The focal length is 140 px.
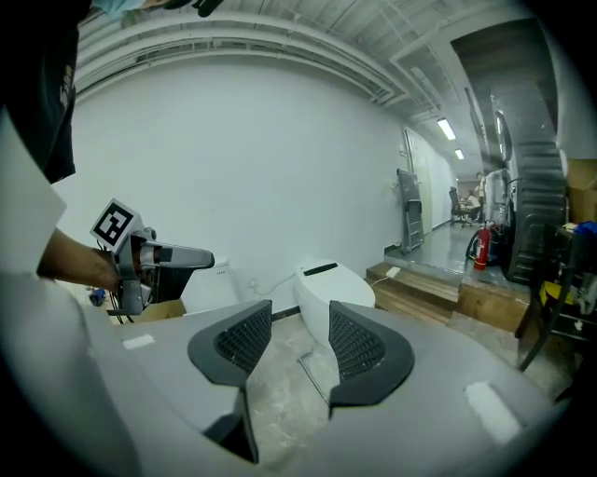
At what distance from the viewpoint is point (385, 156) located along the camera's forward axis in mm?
1583

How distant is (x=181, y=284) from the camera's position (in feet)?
0.616

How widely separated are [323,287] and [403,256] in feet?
4.439

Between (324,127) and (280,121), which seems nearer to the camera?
(280,121)

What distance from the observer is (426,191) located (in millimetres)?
2129

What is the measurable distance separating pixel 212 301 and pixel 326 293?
2.327 ft

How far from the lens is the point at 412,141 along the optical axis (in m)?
1.890

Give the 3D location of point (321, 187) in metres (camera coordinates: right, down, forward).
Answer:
(0.194, -0.397, 1.212)

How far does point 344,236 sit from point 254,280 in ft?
3.075

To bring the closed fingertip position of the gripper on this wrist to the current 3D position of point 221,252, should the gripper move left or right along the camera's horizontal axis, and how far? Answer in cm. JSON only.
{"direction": "left", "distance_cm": 55.3}

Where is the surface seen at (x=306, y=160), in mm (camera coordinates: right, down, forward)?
(59, -616, 1132)

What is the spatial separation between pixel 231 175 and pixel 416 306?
1.805 m

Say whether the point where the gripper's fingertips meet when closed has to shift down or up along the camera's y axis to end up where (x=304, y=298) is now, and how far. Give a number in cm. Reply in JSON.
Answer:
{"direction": "down", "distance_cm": 38.3}

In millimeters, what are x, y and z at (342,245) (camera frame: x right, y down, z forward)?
(434, 134, 1370)

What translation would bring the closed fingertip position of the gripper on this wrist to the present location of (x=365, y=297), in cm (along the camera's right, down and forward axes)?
(37.9, 31.9, 60.5)

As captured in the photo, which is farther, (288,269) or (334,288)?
(288,269)

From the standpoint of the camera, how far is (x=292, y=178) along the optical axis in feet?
3.590

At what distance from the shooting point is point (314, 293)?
787 millimetres

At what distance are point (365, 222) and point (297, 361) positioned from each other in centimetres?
143.6

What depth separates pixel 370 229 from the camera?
1532 millimetres

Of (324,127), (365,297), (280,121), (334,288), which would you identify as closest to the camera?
(365,297)

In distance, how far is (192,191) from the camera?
80.5cm

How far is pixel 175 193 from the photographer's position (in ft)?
2.483

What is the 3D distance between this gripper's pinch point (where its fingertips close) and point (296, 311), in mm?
1326

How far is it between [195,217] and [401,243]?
2.254m

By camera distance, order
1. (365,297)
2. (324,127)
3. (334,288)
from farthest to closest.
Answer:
1. (324,127)
2. (334,288)
3. (365,297)

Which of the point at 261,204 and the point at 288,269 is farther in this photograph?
the point at 288,269
